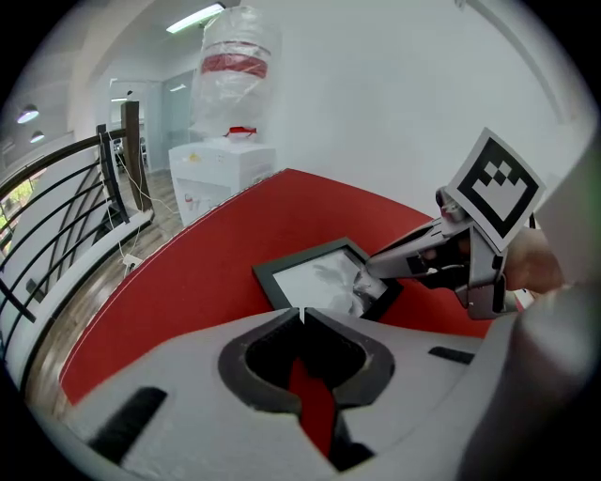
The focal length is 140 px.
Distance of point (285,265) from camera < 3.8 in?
No
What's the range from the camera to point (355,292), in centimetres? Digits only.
14.6
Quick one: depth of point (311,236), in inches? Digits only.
9.1
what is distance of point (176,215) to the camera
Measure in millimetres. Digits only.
1413
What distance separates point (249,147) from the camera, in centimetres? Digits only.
37.5
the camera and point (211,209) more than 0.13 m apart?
Yes
